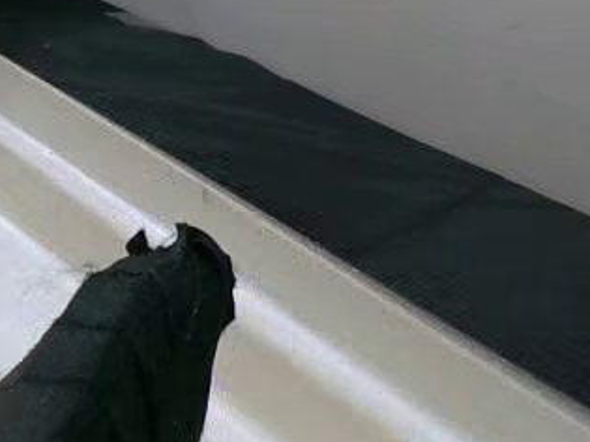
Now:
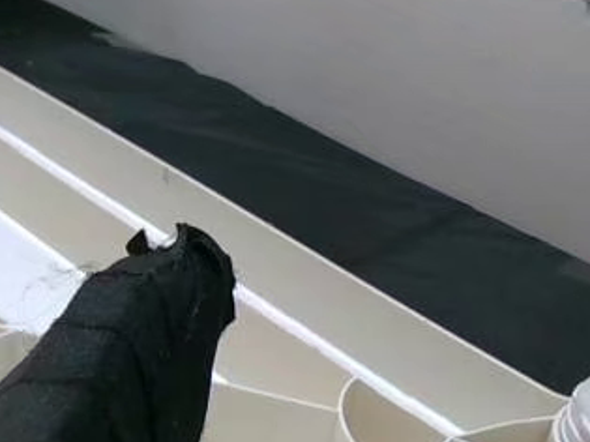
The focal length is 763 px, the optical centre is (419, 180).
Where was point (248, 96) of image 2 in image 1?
[267, 72]
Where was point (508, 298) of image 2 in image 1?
[541, 269]
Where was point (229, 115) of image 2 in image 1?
[250, 92]
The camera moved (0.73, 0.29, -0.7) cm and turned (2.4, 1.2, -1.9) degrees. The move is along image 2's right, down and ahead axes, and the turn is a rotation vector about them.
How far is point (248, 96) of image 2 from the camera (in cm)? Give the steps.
Match in image 1: (267, 72)
Lens distortion: small
With the camera's turn undone = (267, 72) rotated by (-2.4, -1.2, 1.9) degrees = (254, 99)
Parallax in x = 254 - 248 = 6 px, too small to triangulate
Depth ≈ 66.0 cm
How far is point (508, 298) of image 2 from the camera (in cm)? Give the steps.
Match in image 1: (541, 269)
Lens distortion: small
With the camera's turn undone = (541, 269) rotated by (-2.4, -1.2, 1.9) degrees = (522, 305)
Parallax in x = 522 - 508 = 14 px
Pixels from centre = 522 - 419 = 103 px
Depth = (focal length · move right - pixels from centre · move ahead) / parallax = (763 · 0.73 - 103 · (-0.7)) / 14 = (556.99 - (-72.1)) / 14 = 629.09 / 14 = 44.9 cm
